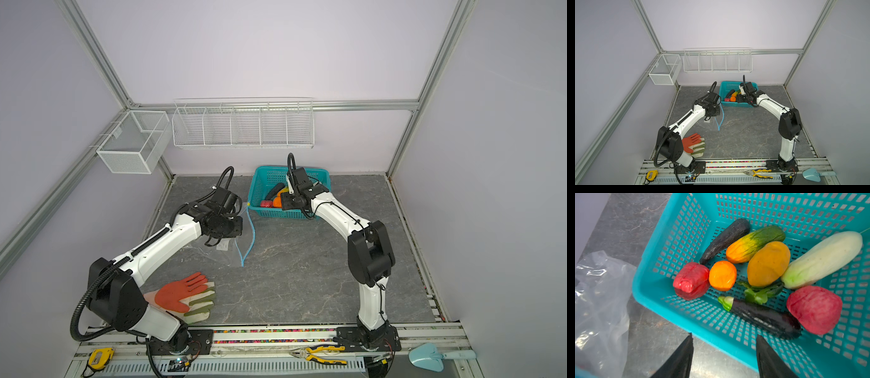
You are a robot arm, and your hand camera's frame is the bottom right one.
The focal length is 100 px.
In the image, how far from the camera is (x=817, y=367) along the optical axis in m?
0.14

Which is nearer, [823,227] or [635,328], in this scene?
[823,227]

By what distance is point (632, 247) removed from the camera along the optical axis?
0.34 metres

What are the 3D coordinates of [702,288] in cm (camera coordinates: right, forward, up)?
(-4.3, 20.1, -1.2)

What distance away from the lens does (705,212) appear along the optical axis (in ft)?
0.82

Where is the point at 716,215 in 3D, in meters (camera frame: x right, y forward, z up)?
(-0.018, 0.266, 0.159)

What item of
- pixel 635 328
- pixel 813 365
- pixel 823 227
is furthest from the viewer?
pixel 635 328

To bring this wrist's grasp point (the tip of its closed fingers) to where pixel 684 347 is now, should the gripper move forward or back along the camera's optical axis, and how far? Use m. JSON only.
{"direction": "back", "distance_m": 0.018}

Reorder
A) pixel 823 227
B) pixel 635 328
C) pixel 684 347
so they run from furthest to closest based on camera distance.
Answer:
1. pixel 635 328
2. pixel 823 227
3. pixel 684 347

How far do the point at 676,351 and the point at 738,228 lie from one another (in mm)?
231

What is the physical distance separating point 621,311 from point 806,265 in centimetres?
45.7

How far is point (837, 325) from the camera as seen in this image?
15.7cm

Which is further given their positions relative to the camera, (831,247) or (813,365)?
(831,247)

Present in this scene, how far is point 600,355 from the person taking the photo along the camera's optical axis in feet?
0.93

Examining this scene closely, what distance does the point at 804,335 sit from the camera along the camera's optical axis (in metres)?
0.20

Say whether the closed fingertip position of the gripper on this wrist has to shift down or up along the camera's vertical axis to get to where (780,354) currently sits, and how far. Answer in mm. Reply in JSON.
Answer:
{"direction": "down", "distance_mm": 41}

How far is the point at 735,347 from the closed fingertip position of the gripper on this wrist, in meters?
0.04

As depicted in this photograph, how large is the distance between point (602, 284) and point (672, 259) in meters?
0.31

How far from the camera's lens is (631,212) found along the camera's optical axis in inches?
14.54

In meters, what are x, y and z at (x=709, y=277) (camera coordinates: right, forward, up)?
(-0.028, 0.204, 0.008)

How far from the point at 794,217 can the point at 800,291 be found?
0.429 feet

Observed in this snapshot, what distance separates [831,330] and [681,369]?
219 mm

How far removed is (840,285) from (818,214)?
0.12 meters

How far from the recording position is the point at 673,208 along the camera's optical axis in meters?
0.19

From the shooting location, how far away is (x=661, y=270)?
20.2 cm

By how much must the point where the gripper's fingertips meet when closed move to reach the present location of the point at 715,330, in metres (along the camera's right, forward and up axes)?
(-0.010, 0.049, -0.011)

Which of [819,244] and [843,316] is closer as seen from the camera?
[843,316]
